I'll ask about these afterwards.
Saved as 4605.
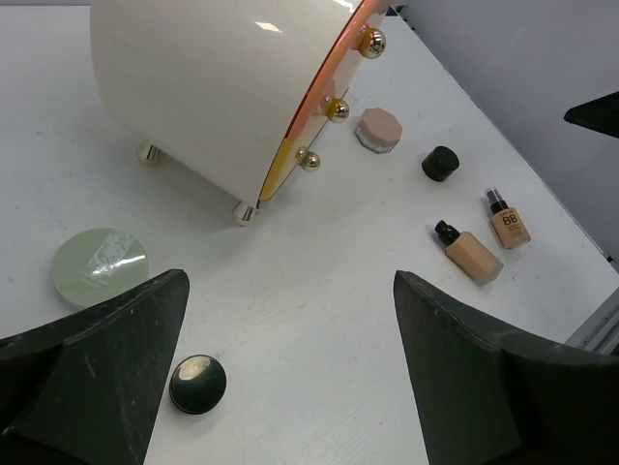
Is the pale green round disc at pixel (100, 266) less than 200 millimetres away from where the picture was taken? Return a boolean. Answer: False
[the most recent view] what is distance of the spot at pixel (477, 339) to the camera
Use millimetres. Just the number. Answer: 80
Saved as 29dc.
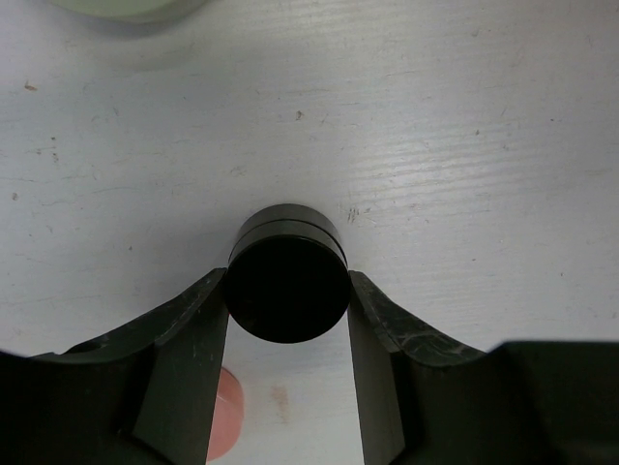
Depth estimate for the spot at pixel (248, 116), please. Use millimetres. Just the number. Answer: 139
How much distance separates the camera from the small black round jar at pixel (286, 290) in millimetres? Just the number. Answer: 134
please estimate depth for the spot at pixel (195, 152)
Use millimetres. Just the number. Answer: 144
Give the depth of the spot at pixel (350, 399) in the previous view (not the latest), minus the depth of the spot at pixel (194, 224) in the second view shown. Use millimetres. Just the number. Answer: 223
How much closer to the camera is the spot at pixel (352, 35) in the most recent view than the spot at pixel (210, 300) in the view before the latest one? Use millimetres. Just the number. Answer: 247
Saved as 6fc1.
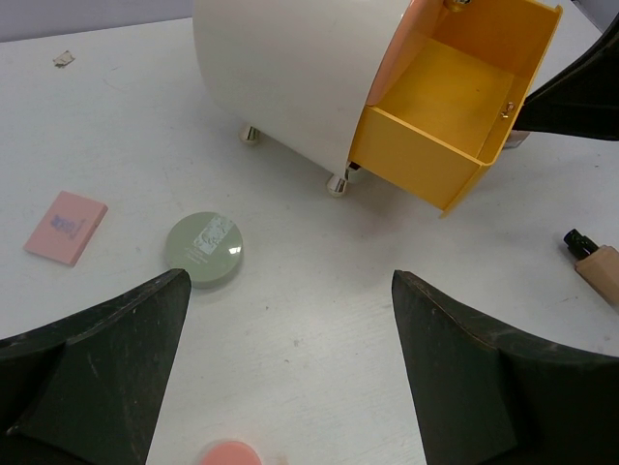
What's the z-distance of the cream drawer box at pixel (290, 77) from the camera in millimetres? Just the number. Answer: 285
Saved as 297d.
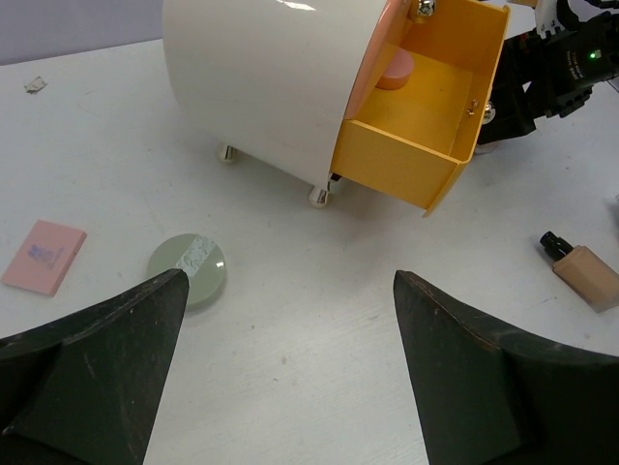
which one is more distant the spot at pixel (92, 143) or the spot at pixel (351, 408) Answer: spot at pixel (92, 143)
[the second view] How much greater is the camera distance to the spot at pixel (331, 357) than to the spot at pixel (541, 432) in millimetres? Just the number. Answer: 156
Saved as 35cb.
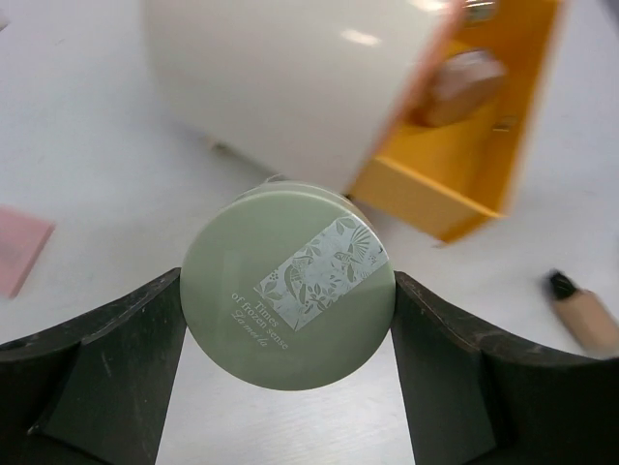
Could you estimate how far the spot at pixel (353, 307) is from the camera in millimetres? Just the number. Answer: 128
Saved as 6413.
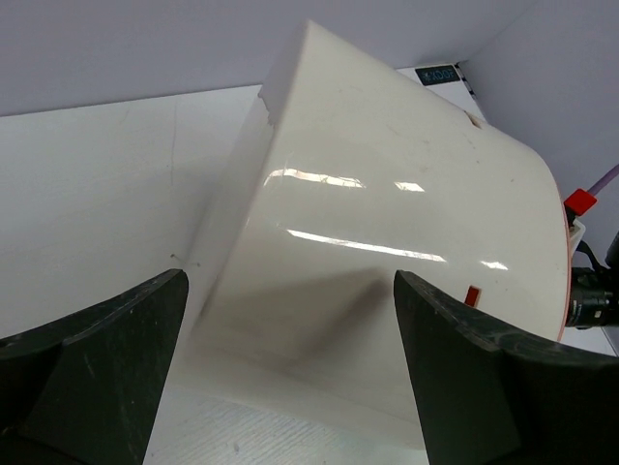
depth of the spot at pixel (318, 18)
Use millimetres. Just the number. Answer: 404
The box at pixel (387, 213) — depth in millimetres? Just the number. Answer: 146
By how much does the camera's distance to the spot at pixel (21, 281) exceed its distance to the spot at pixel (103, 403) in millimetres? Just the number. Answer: 207
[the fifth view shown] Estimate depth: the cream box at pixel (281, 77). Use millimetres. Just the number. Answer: 207
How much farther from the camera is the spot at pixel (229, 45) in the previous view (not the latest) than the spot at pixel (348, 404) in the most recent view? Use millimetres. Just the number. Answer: 49
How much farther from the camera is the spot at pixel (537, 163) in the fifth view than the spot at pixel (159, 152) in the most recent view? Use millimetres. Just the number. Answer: 98
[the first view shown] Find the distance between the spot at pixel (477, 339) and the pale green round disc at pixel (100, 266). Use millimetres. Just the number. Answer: 326
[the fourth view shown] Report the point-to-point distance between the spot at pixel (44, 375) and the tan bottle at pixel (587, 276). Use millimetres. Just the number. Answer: 497
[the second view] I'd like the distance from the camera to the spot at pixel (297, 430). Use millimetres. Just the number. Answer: 208
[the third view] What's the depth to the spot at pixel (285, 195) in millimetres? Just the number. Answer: 441
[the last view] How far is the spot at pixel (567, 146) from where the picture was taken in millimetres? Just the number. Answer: 641
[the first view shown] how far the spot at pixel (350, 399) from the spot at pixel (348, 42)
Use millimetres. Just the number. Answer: 319
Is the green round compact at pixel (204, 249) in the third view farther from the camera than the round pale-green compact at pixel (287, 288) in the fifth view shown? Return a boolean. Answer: True
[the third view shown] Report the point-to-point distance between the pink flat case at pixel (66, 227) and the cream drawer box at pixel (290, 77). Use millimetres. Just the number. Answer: 284
